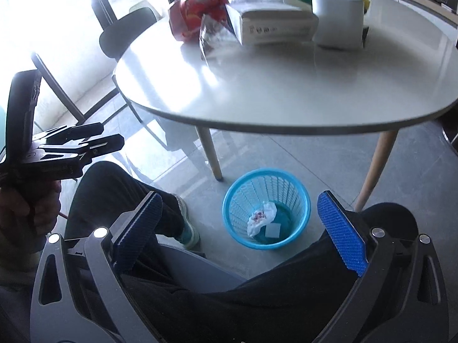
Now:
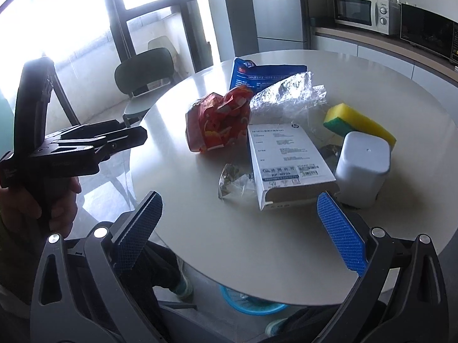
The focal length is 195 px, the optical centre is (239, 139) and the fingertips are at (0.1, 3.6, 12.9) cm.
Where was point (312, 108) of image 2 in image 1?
out of view
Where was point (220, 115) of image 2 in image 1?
[201, 5]
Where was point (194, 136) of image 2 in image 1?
[177, 23]
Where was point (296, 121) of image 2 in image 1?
[273, 2]
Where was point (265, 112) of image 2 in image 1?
out of view
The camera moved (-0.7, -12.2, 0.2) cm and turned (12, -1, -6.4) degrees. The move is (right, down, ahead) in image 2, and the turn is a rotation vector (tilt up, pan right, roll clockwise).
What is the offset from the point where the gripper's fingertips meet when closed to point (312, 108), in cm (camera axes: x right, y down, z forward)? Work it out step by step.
In image 1: out of view, so can't triangulate
Estimated depth ≈ 25.9 cm
Right of the camera ≈ 10.3 cm
Down from the camera ≈ -4.4 cm
Offset = (right, down, depth) - fingertips = (10.3, -4.4, 25.9) - (0.1, 3.6, 12.9) = (10.2, -8.0, 13.0) cm
If I closed now, would that point be between the fingertips? no
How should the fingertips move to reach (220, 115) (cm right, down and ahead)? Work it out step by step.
In image 1: (201, 5)
Lens distortion: too large to triangulate
Estimated depth ≈ 27.6 cm
Right of the camera = (x - centre x) · depth / focal length = (220 - 239) · 27.6 / 195 = -2.7 cm
Down from the camera = (y - centre y) · depth / focal length = (115 - 139) · 27.6 / 195 = -3.4 cm
Offset = (right, down, depth) - fingertips = (-2.7, -3.4, 27.6) - (0.1, 3.6, 12.9) = (-2.8, -7.0, 14.7) cm
If I closed now, would that point be between the fingertips? no
